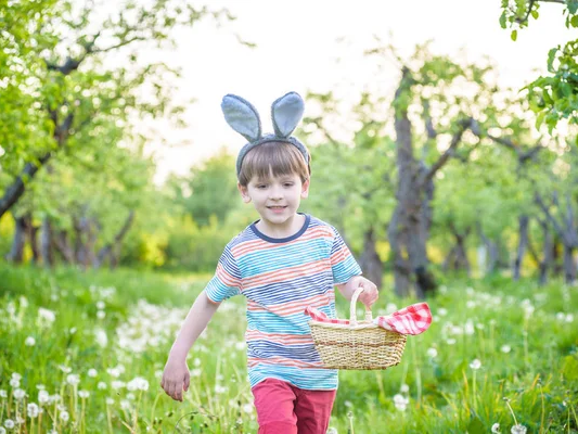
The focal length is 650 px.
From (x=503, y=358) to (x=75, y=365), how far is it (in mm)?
3788

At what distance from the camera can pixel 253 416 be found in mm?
4325

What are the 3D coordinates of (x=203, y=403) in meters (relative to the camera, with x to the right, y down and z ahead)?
(-0.61, 1.32, 4.59)

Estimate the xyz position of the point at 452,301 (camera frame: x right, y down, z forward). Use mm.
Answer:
(2470, 1268, 9798)

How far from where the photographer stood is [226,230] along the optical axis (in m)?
42.6

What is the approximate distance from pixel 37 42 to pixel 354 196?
411 inches

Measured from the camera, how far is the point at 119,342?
671 cm

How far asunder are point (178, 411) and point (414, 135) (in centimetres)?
1181

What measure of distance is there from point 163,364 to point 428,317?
4139 millimetres

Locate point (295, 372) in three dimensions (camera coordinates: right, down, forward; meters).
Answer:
(0.03, 0.68, 2.84)

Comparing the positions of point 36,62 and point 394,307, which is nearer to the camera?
point 36,62

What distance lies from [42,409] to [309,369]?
1942 mm

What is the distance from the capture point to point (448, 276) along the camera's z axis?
92.8ft

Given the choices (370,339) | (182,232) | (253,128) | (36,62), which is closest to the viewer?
(370,339)

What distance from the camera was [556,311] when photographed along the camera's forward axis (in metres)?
13.3

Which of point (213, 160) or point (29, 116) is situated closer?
point (29, 116)

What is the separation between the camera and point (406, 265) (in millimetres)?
12295

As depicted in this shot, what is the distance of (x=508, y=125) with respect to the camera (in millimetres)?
9400

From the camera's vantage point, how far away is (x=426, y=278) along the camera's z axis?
11344mm

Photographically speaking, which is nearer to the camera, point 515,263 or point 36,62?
point 36,62

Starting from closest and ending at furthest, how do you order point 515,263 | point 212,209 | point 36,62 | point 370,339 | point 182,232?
1. point 370,339
2. point 36,62
3. point 515,263
4. point 182,232
5. point 212,209

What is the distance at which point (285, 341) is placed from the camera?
2875 mm

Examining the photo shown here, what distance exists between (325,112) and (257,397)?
10792 mm
